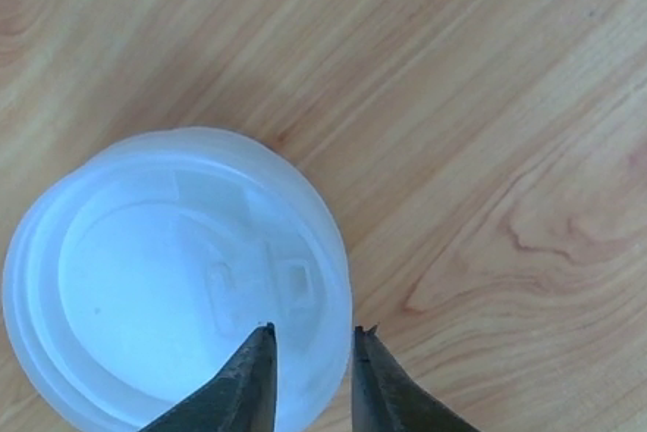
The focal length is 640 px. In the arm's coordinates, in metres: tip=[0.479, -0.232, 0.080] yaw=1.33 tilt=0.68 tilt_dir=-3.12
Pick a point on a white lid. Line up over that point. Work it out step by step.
White lid: at (176, 249)
Spot straight below the gripper: (327, 318)
Error right in the picture ≈ -0.037 m
Error up in the picture ≈ 0.018 m
Picture right, in the arm's axes = (cos(yaw), sin(yaw)) = (cos(1.33), sin(1.33)) = (0.238, 0.971)
Picture up, in the arm's axes = (-sin(yaw), cos(yaw)) = (-0.971, 0.238)
Move = error right * picture right + error up * picture up = -0.037 * (0.238, 0.971) + 0.018 * (-0.971, 0.238) = (-0.026, -0.032) m
New position = tip + move = (0.479, -0.232) + (-0.026, -0.032) = (0.453, -0.264) m
Distance to move = sqrt((-0.026)^2 + (-0.032)^2) = 0.041 m
Lined up before the move (within 0.02 m)? 0.041 >= 0.02, so no
